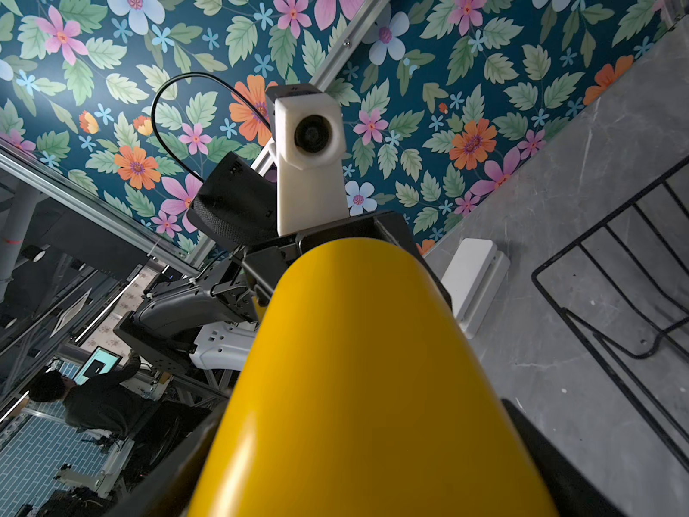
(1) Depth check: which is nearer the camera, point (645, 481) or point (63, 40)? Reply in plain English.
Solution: Point (645, 481).
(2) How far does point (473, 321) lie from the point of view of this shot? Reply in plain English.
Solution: Looks like 17.0in.
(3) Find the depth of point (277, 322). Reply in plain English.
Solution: Somewhere near 3.3in.
